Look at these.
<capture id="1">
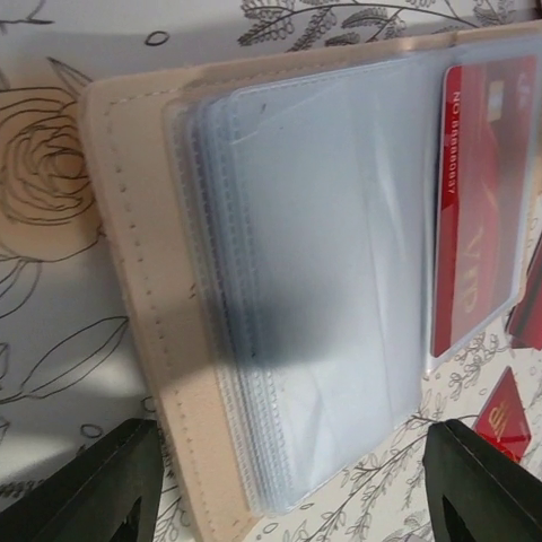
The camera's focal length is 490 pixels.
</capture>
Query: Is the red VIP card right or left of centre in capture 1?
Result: right
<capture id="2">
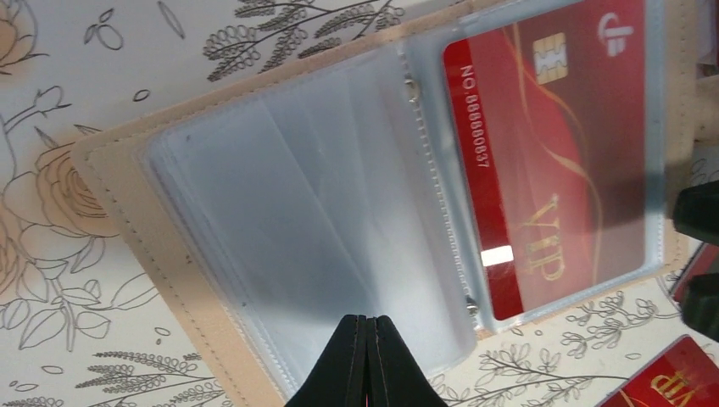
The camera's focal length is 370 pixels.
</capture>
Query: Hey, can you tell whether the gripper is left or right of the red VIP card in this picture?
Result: left
